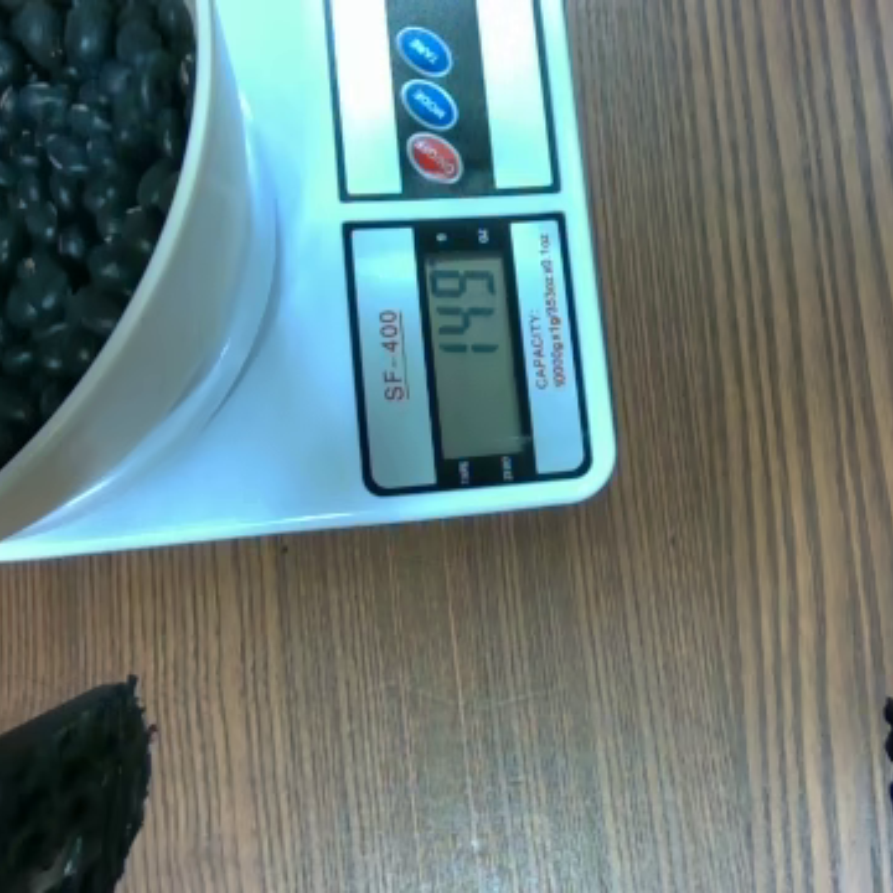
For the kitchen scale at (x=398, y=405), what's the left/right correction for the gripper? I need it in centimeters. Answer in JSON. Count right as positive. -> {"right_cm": -3.4}
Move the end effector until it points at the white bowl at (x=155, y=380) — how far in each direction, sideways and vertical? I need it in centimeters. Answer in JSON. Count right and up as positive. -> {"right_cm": -6.4, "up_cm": 2.3}
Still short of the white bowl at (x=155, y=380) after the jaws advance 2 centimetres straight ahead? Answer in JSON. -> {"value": true}
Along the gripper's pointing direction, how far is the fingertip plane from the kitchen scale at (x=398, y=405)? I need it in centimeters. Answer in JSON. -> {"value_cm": 11.0}
